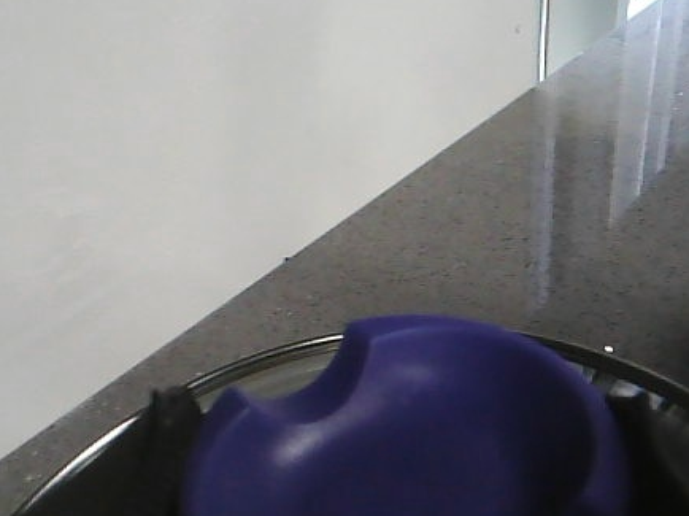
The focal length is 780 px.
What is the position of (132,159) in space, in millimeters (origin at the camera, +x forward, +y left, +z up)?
(394, 104, 49)

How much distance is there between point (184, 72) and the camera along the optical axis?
1.327 ft

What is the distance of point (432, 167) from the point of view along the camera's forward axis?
0.611 metres

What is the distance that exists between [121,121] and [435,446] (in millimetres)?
314

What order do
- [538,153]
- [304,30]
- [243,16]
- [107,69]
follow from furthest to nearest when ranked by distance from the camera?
[538,153]
[304,30]
[243,16]
[107,69]

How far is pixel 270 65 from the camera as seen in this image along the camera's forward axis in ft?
1.481

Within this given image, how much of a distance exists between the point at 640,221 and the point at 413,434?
46.2cm

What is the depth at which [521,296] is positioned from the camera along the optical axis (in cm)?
46.5

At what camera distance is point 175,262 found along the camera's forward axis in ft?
1.430

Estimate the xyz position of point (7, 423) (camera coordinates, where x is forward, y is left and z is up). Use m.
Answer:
(0.383, 0.155, -0.076)

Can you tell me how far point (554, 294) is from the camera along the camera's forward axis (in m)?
0.464

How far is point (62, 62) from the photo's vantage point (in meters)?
0.352

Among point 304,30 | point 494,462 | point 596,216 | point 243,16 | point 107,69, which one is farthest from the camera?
point 596,216

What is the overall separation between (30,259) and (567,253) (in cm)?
31.4

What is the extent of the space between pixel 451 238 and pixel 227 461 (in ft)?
1.417

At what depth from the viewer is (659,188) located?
55.9cm

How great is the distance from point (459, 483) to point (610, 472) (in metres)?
0.019

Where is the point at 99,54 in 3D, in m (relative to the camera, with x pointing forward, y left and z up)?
(0.365, 0.111, 0.093)

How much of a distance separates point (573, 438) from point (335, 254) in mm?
420

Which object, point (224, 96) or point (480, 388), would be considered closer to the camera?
point (480, 388)

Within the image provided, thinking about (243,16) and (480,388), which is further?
(243,16)

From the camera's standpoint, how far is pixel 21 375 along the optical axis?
38.1cm

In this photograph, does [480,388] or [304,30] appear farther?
[304,30]
